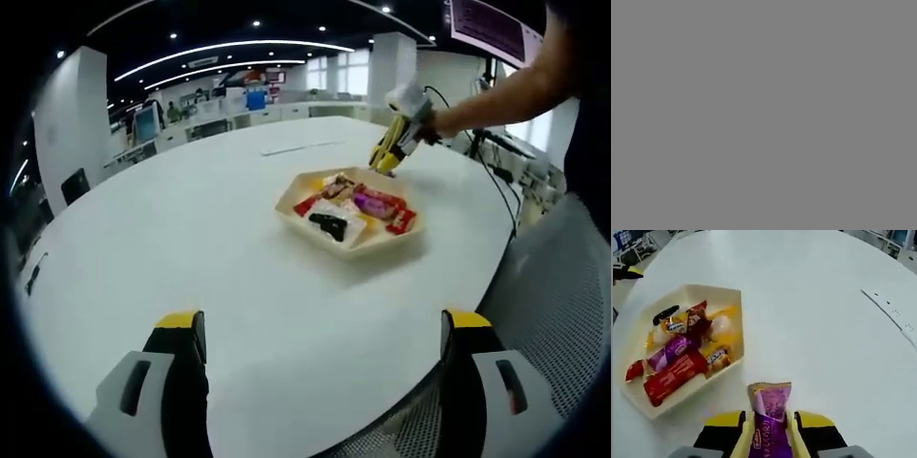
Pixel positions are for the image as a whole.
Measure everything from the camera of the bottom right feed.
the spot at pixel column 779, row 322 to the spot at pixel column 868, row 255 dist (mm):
601
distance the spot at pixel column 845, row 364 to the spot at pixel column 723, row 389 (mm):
147
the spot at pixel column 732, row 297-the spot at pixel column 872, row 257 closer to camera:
spot at pixel column 732, row 297
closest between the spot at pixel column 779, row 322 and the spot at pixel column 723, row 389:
spot at pixel column 723, row 389
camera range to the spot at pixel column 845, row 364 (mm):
172
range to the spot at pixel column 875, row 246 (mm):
1715
